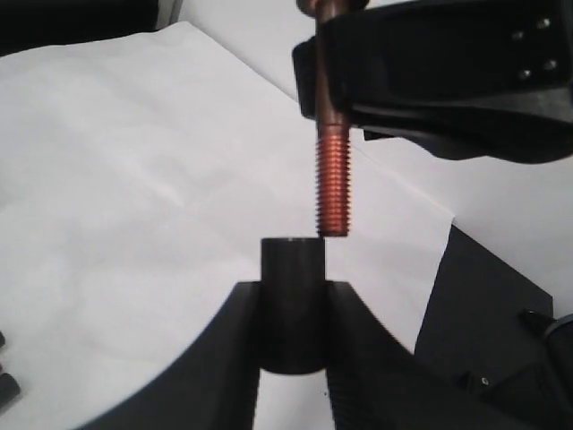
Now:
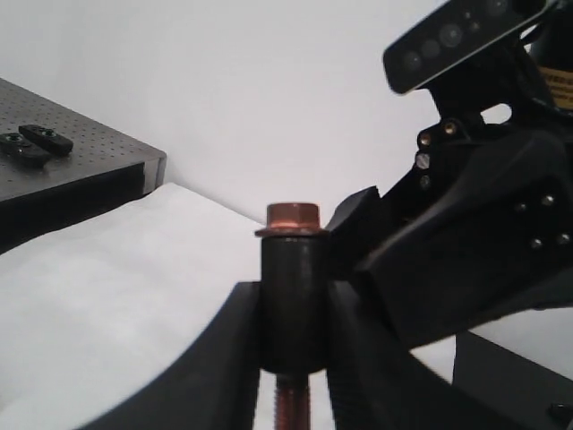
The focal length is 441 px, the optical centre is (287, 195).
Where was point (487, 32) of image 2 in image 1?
moved
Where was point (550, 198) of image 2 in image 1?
moved
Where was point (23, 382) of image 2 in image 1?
[20, 186]
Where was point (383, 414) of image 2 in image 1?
on the gripper
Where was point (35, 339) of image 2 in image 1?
[33, 148]
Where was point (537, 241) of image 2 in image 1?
moved
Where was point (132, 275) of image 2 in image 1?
[138, 108]
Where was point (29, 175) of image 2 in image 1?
out of view
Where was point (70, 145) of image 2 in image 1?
out of view
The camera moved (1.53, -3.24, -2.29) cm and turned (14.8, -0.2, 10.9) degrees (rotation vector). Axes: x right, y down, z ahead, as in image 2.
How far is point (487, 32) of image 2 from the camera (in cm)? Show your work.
In image 1: it moved, so can't triangulate
Estimated depth ≈ 14.9 cm
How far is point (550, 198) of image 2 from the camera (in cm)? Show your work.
In image 1: it moved, so can't triangulate
Estimated depth ≈ 13.0 cm
